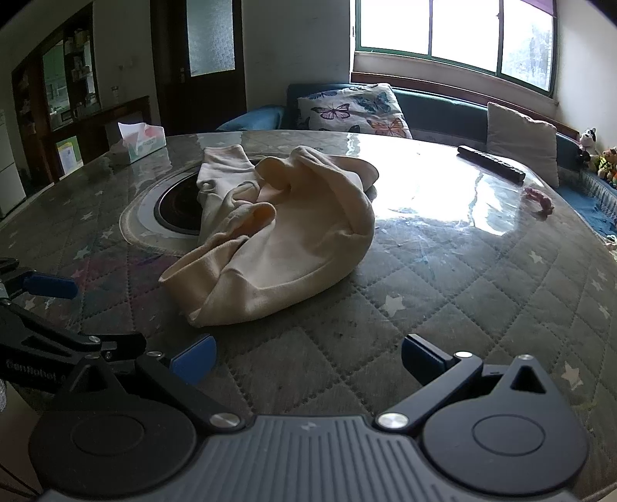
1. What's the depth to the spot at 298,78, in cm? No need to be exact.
176 centimeters
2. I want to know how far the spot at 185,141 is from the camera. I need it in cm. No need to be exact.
63 centimeters
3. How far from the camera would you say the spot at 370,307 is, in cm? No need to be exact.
21 centimeters
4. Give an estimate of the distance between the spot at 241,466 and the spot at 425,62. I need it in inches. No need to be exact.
112 inches
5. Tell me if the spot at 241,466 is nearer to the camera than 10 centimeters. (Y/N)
Y
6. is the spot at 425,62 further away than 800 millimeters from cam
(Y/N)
Y
